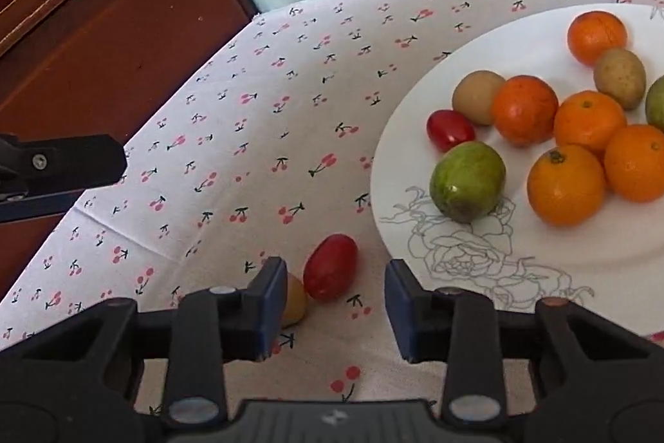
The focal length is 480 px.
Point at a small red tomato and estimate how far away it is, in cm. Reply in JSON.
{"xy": [331, 268], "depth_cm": 19.5}
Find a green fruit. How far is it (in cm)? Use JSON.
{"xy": [466, 187], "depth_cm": 17.7}
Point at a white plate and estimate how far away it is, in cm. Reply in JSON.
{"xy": [655, 265], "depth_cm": 13.5}
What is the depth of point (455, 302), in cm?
9.1
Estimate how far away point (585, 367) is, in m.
0.06
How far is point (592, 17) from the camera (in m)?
0.21
